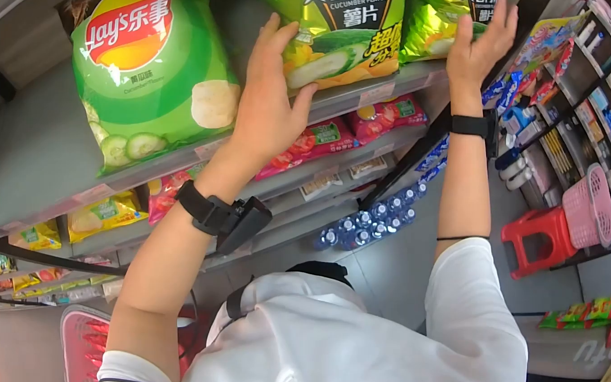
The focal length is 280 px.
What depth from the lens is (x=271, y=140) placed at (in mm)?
246

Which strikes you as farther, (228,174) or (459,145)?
(459,145)

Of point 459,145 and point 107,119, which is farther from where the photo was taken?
point 459,145

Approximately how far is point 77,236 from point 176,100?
17.52 inches

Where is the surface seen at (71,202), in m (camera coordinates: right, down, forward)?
(-0.292, 0.026, 0.258)

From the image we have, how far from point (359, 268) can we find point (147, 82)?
132.5 centimetres

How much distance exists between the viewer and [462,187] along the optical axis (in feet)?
1.022

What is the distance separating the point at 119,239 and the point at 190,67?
1.482ft

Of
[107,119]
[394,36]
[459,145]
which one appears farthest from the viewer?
[459,145]

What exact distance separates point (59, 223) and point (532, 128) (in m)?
2.392

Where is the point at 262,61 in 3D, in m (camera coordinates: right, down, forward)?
(-0.037, -0.114, 0.224)

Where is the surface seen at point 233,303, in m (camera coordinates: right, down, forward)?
(-0.108, 0.179, 0.397)

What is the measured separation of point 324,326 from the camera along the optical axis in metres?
0.260

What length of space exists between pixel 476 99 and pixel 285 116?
25.6cm

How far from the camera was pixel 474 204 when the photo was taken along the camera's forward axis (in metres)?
0.303

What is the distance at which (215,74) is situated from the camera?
238 millimetres

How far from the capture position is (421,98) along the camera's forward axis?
1.948 ft

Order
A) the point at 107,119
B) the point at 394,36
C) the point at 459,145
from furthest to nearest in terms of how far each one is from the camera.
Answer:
the point at 459,145 → the point at 394,36 → the point at 107,119

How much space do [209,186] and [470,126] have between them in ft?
1.049

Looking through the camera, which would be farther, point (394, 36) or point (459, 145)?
point (459, 145)

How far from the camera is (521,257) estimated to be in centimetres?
124.7

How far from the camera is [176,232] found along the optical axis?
0.239 metres

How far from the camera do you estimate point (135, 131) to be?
22.8 cm
